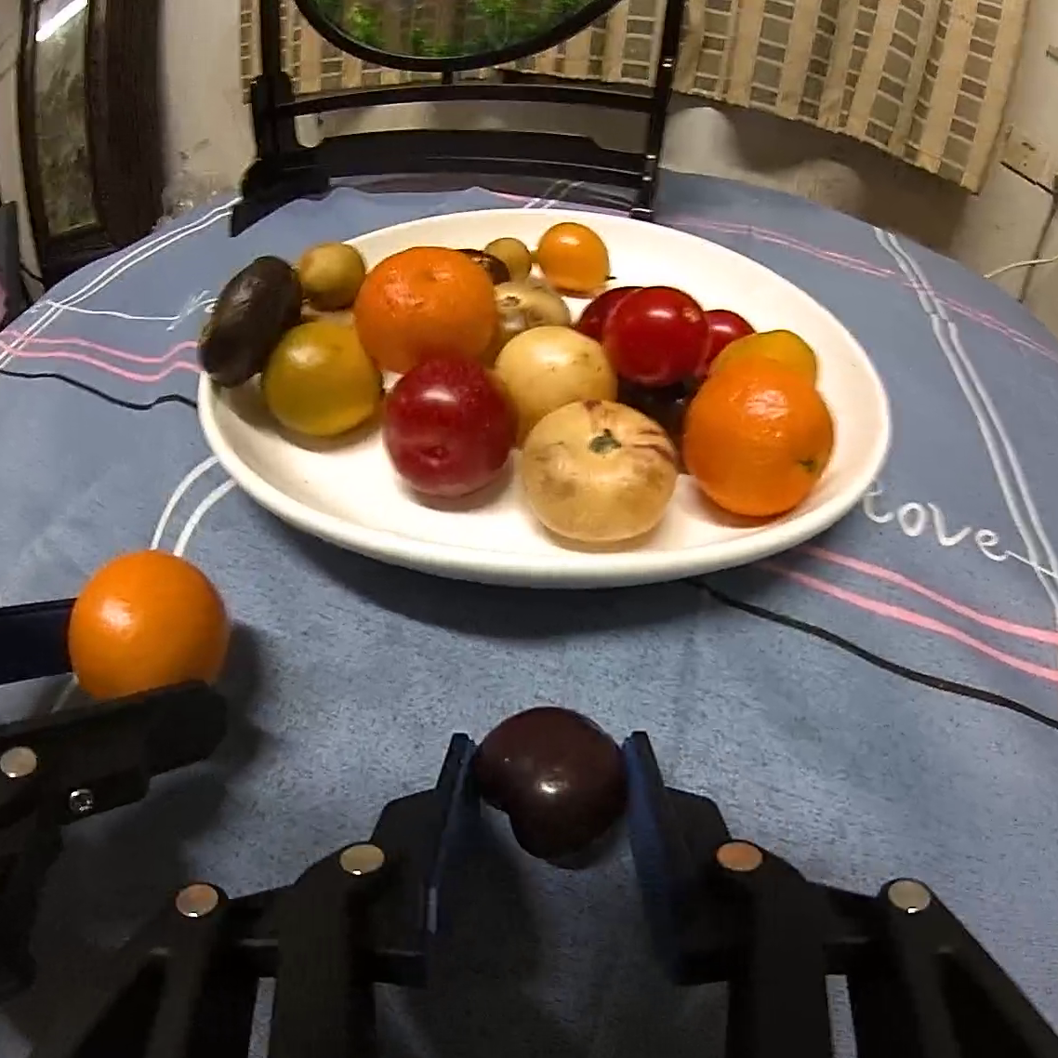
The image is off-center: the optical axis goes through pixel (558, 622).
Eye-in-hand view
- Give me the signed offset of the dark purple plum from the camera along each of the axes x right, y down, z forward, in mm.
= (0, 32, 104)
